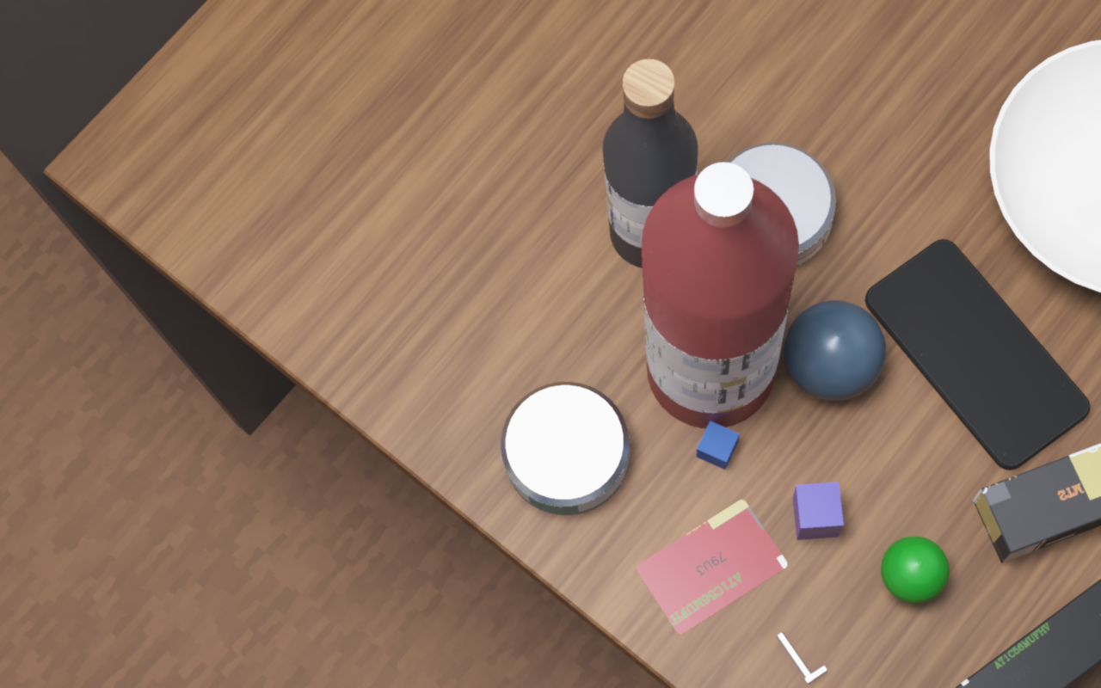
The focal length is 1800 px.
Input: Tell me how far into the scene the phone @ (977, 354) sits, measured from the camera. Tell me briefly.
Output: Maybe 1.21 m.
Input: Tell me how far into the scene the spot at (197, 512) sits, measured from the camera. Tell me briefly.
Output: Maybe 1.96 m.
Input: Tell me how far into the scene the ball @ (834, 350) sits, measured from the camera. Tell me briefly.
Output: Maybe 1.16 m.
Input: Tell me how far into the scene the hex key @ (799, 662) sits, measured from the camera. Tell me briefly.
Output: Maybe 1.16 m.
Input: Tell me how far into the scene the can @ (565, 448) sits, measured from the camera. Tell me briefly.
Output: Maybe 1.18 m.
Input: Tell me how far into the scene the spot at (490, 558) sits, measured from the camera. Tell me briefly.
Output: Maybe 1.92 m.
